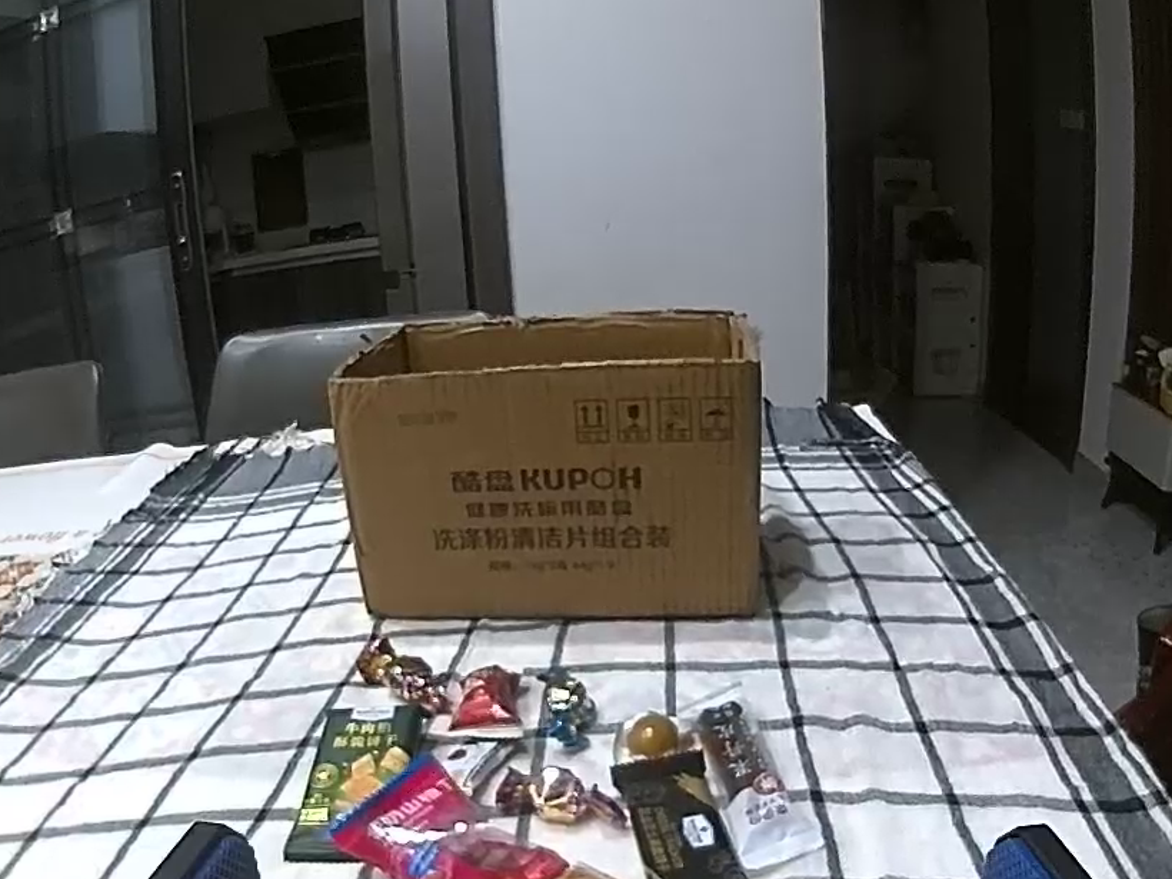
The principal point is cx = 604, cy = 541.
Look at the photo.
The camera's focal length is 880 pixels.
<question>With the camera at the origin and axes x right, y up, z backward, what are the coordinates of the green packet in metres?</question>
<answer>(-0.113, -0.080, -0.376)</answer>
